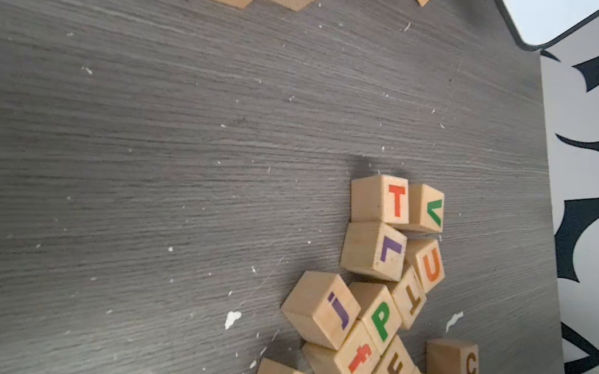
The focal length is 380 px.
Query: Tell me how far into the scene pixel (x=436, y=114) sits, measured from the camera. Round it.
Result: 37 cm
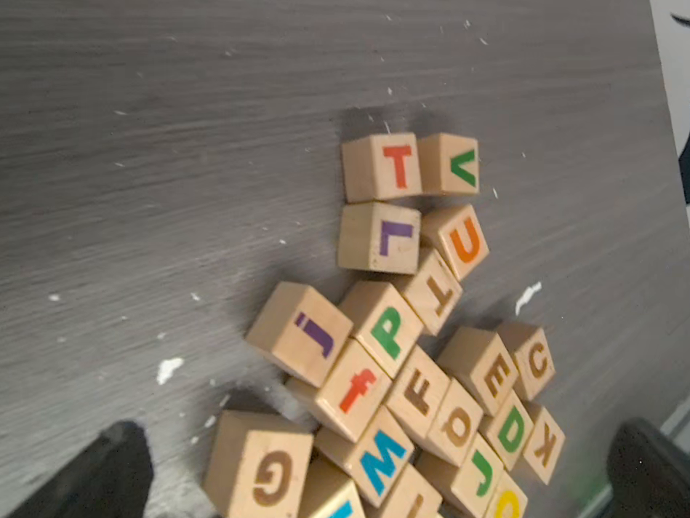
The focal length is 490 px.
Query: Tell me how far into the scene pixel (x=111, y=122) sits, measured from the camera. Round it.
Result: 19 cm
